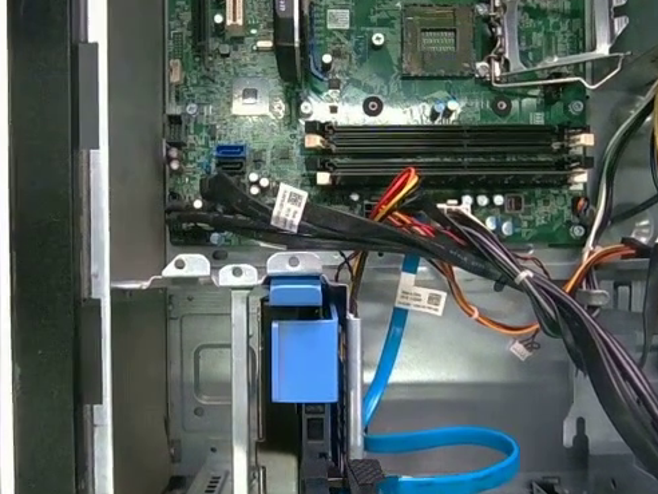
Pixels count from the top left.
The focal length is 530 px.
<question>how far is pixel (551, 176) from pixel (316, 276) in real life
No need to be exact.</question>
<answer>18 centimeters</answer>
<question>Need to know the nearer one: pixel (551, 176) or pixel (59, 374).</question>
<answer>pixel (59, 374)</answer>
<question>Say which is nearer to the lens: pixel (381, 62) or pixel (92, 32).</question>
<answer>pixel (92, 32)</answer>
<question>Could you estimate how far pixel (316, 276) is from the camera? No need to be exact.</question>
<answer>17 centimeters</answer>
<question>need distance pixel (92, 32) to pixel (381, 62)
No need to be exact.</question>
<answer>19 centimeters</answer>
<question>Can you tell how far pixel (419, 375) is from the camera? No need to be exact.</question>
<answer>32 centimeters</answer>
<question>How far into the scene is pixel (645, 229), counting from the camera? No need to be exact.</question>
<answer>32 centimeters</answer>
